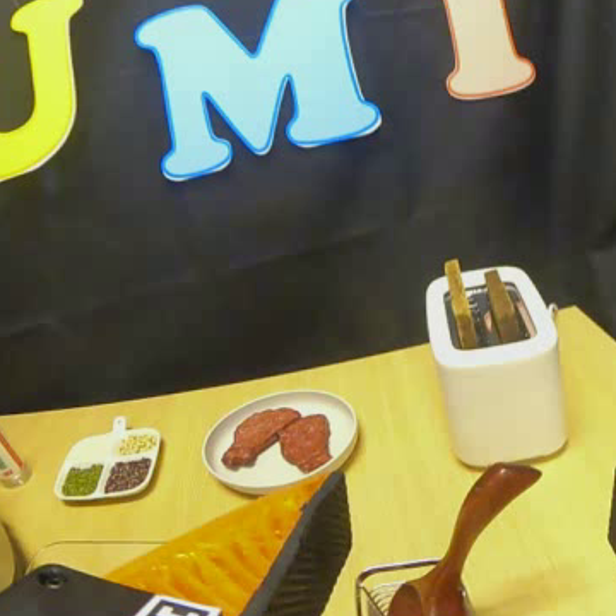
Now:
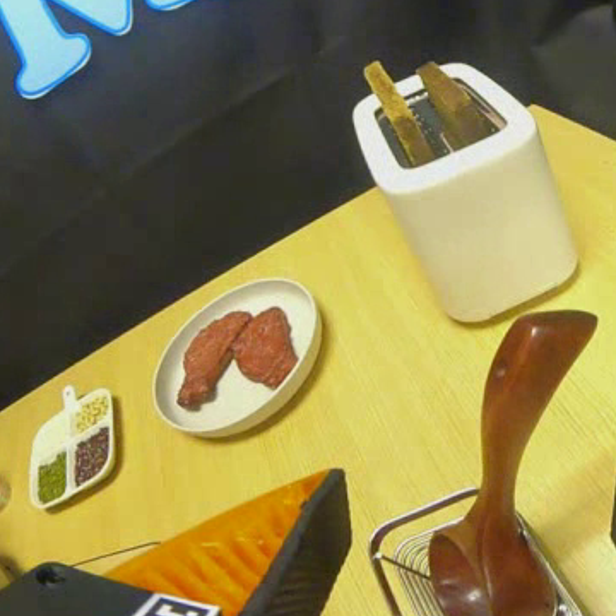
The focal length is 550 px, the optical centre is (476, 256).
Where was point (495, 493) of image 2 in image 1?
[450, 562]
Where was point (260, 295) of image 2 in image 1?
[312, 402]
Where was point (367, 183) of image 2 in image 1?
[422, 342]
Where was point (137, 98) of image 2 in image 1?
[255, 211]
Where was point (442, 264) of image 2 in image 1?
[462, 421]
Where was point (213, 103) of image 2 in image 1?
[317, 235]
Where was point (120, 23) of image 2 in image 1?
[261, 144]
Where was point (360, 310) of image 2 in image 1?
[389, 436]
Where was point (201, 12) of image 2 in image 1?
[325, 156]
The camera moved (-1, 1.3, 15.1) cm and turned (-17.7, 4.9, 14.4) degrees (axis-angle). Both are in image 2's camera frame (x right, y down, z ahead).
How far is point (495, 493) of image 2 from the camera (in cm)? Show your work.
In image 1: (450, 562)
Lens distortion: too large to triangulate
Depth by eye ≈ 19.5 cm
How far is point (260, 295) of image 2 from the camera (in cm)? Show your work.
In image 1: (312, 402)
Lens distortion: too large to triangulate
Depth by eye ≈ 57.6 cm
